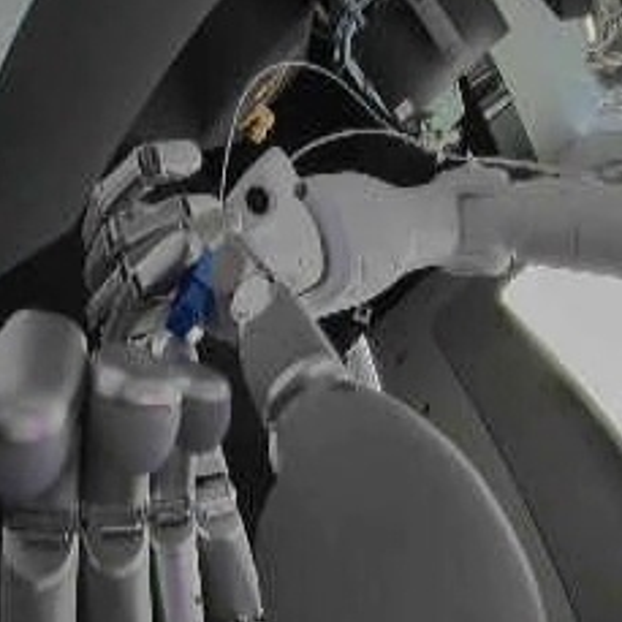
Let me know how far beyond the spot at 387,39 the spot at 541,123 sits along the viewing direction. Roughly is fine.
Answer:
163 cm
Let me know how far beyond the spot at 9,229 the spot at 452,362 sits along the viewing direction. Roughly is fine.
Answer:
184 cm
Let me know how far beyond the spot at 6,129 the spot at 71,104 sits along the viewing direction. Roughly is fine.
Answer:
10 cm
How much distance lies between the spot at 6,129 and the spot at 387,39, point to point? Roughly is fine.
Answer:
113 cm
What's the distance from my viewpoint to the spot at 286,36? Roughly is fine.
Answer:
123 cm
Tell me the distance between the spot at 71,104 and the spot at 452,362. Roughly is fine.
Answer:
226 cm
